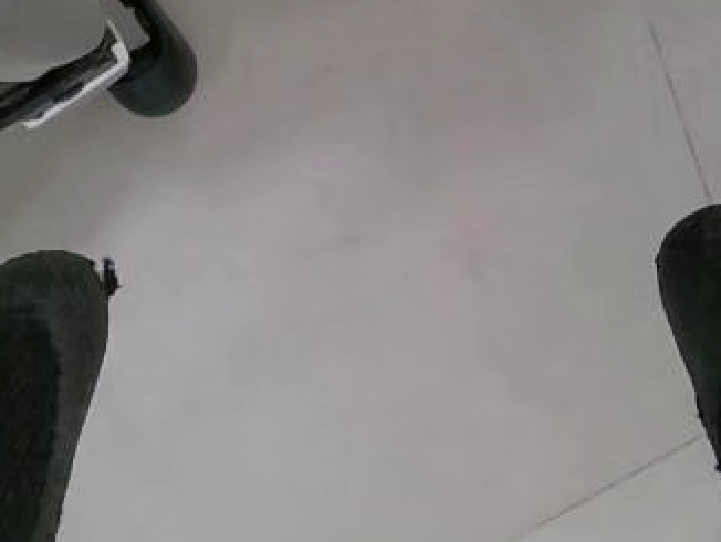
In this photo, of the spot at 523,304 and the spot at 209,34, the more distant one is the spot at 523,304.
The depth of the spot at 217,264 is 679 millimeters.
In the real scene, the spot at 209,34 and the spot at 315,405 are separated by 315 millimeters, point to point.
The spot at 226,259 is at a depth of 679 millimeters.
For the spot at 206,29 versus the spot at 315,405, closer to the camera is the spot at 206,29.
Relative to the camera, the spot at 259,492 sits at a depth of 769 millimeters.
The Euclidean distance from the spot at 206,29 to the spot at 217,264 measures 178 millimeters.
